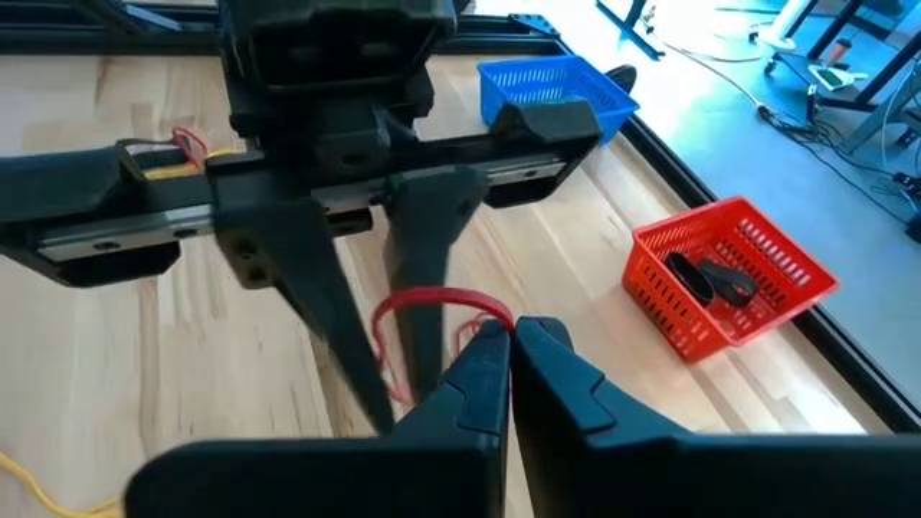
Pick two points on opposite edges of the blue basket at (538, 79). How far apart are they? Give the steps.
True size ≈ 17.1 cm
Edge pixels: (481, 81), (636, 108)
Size in the image = sqrt((636 - 481)^2 + (108 - 81)^2) = 157 px
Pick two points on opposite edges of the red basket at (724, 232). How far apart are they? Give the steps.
True size ≈ 11.8 cm
Edge pixels: (692, 210), (756, 334)
Size in the image = sqrt((756 - 692)^2 + (334 - 210)^2) = 140 px
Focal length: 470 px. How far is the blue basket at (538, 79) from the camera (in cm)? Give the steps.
Depth = focal length * true size / size in the image = 470 * 17.1 / 157 = 51.2 cm
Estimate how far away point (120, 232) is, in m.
0.130
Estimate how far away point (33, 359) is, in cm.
26.9
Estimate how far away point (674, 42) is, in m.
3.120
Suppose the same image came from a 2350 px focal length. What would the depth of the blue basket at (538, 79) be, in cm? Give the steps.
Depth = focal length * true size / size in the image = 2350 * 17.1 / 157 = 256.0 cm
